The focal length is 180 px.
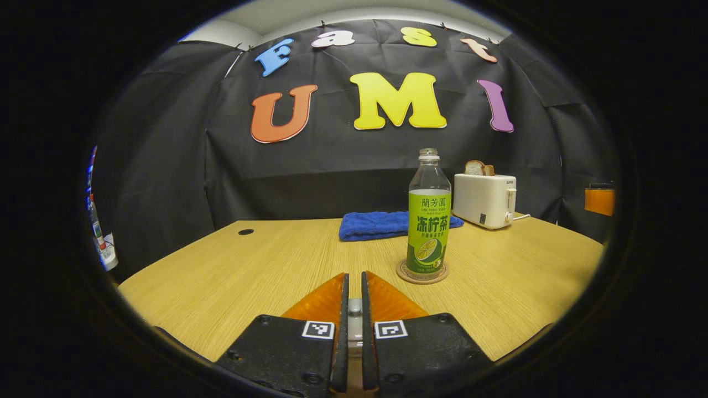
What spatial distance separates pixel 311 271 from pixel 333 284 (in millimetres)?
166

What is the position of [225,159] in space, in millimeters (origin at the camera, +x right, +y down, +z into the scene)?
(-545, -212, 596)

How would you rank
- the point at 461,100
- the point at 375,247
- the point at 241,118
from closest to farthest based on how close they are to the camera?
the point at 375,247, the point at 461,100, the point at 241,118

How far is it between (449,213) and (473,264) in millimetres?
133

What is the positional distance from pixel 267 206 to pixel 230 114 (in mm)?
538

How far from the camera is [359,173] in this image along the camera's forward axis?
568mm

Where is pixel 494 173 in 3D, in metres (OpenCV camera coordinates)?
(0.399, -0.094, 0.377)

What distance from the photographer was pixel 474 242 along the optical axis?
0.310 m

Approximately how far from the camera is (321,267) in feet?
0.922

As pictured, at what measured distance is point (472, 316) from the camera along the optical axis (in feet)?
0.406

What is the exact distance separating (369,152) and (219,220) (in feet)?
2.357

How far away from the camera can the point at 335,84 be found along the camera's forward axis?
0.550m

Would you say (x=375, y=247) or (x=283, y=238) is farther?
(x=283, y=238)

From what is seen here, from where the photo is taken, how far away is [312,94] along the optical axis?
0.568 metres

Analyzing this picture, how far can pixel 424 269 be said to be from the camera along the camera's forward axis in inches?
8.61

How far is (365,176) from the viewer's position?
568mm

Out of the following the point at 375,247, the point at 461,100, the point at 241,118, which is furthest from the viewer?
the point at 241,118

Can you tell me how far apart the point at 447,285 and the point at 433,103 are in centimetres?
64.4

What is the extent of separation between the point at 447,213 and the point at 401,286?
12.9cm

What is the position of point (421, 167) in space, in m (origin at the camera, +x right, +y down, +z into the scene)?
(0.088, -0.052, 0.210)

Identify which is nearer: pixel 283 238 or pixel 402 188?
pixel 283 238

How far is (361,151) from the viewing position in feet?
1.849
